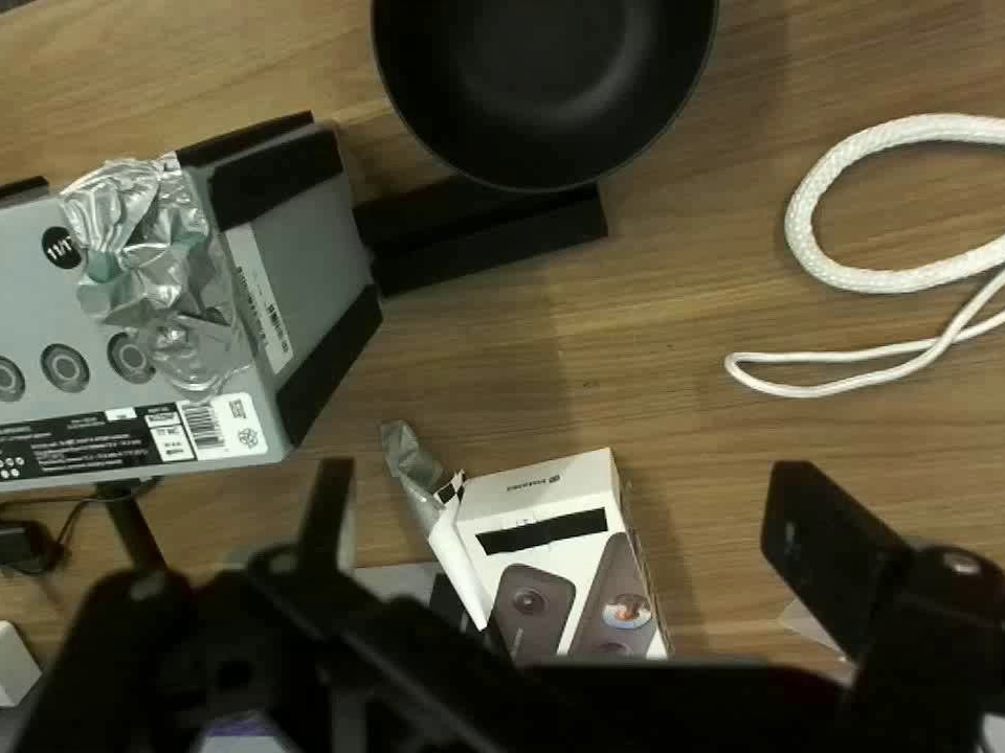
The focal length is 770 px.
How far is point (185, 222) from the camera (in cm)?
30.5
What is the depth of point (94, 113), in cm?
53.0
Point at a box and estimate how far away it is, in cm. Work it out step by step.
Pixel: (534, 545)
Opposite edges: (463, 599), (638, 547)
Apparent size = √((638 − 463)² + (599 − 547)²) = 183 px
Physical size ≈ 13.0 cm
Distance = focal length × physical size / apparent size = 770 × 13.0 / 183 = 54.7 cm
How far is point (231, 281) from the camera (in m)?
0.315
